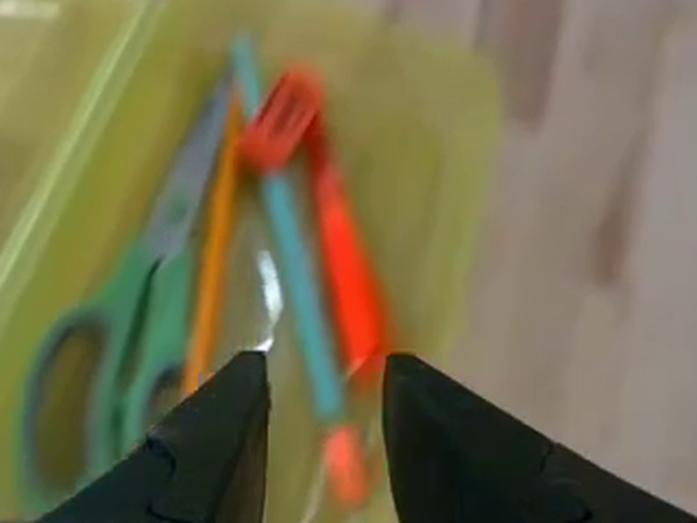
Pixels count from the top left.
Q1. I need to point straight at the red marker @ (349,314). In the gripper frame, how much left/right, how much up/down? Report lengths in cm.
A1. Right 1.8cm, down 5.1cm

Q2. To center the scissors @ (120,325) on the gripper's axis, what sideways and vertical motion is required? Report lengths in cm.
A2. Left 6.4cm, down 5.0cm

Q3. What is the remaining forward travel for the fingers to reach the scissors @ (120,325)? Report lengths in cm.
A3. Around 13.0cm

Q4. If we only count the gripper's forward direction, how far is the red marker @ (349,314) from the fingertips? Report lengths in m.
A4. Around 0.143m

